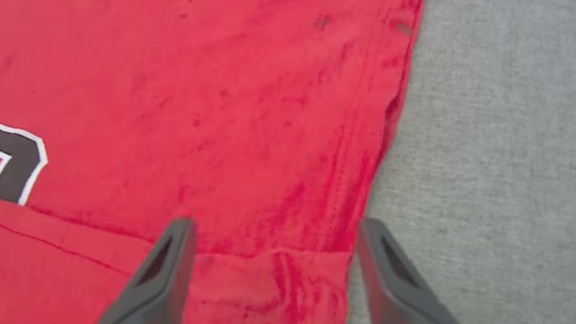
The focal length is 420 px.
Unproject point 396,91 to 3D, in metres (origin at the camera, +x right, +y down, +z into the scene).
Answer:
(0.045, -0.029, 0.180)

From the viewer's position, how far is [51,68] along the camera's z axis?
0.216 metres

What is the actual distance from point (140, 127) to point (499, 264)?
0.513 feet

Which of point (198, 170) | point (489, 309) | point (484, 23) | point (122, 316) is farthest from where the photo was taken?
point (484, 23)

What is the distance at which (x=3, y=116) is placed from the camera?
202 millimetres

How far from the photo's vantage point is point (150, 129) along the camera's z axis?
187 mm

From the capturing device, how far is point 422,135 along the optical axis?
17.3 centimetres

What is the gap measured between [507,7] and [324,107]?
10.6 centimetres

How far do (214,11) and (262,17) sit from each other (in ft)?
0.089

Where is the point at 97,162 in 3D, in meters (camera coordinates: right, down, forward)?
(-0.085, 0.000, 0.181)

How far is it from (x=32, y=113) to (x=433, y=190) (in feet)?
0.618

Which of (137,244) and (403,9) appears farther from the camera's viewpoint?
(403,9)

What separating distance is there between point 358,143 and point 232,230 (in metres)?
0.061

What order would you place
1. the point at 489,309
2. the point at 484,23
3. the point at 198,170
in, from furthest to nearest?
the point at 484,23 > the point at 198,170 > the point at 489,309

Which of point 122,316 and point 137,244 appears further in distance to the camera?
point 137,244

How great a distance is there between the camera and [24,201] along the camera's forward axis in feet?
0.570

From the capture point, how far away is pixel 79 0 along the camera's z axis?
0.245m

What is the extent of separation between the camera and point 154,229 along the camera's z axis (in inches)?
6.27

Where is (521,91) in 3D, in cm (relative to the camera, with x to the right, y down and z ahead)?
(9.8, -2.9, 18.1)

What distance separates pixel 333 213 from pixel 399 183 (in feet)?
0.099

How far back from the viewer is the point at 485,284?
0.142 metres

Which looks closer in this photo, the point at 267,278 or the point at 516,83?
the point at 267,278

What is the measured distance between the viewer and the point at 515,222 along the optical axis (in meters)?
0.152
